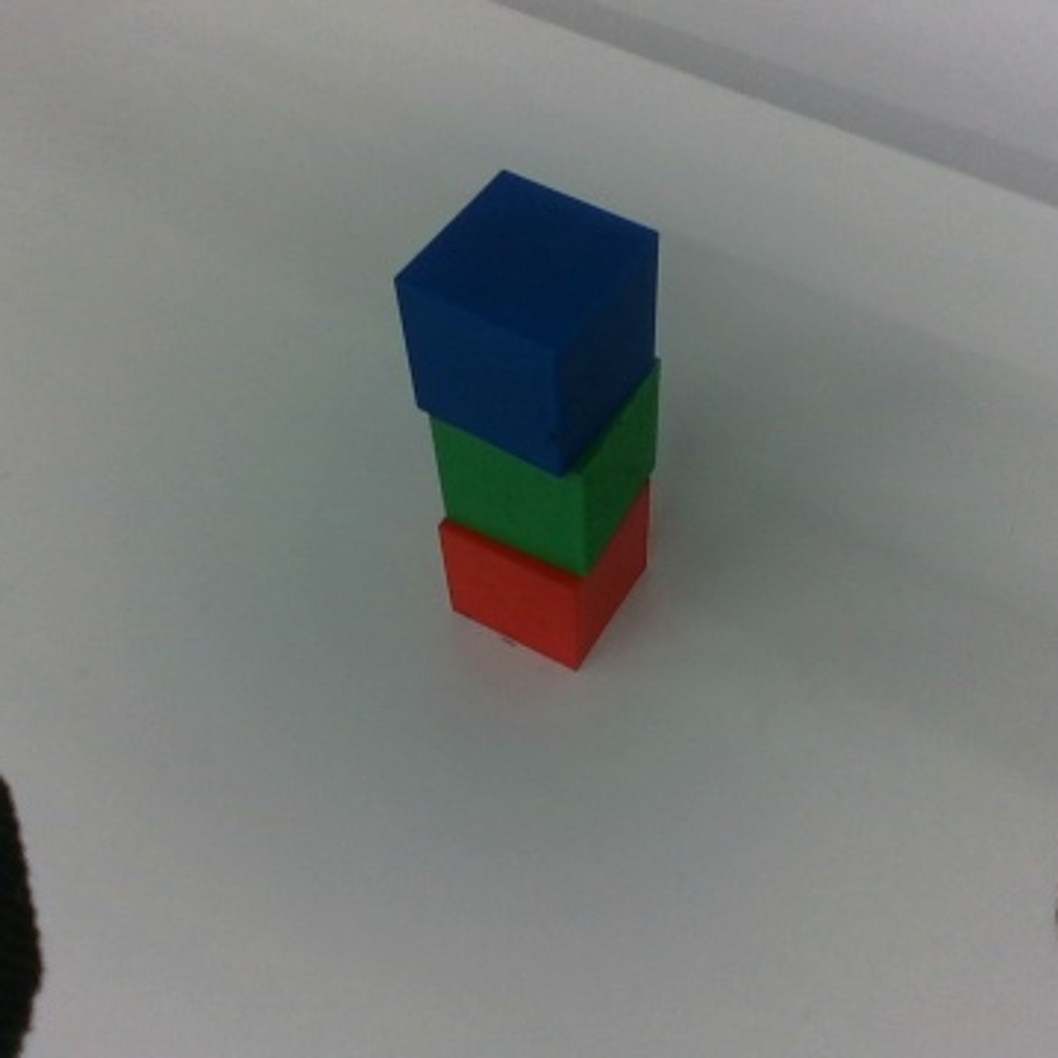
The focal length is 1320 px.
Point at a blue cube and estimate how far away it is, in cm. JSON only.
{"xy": [533, 280], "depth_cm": 33.9}
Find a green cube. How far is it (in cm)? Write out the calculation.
Location: (539, 512)
Edges: (449, 510), (655, 461)
Size in pixels = √((655 − 449)² + (510 − 461)²) = 212 px
Actual size ≈ 6.5 cm
Depth = focal length × actual size ÷ size in pixels = 1320 × 6.5 ÷ 212 = 40.5 cm
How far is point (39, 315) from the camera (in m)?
0.545
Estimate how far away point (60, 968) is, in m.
0.392
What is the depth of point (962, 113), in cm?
63.3
